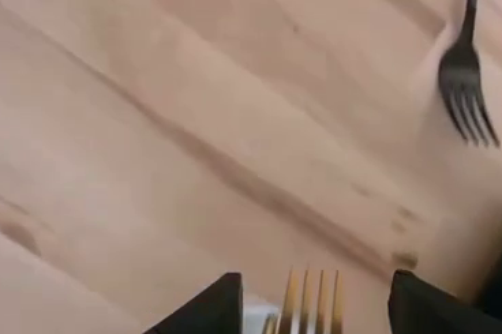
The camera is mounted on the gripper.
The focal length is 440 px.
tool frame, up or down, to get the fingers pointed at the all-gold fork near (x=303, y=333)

Down.

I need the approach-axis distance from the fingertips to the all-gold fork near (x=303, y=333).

Roughly 3.7cm.

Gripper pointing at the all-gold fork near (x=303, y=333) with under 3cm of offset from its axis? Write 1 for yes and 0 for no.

0

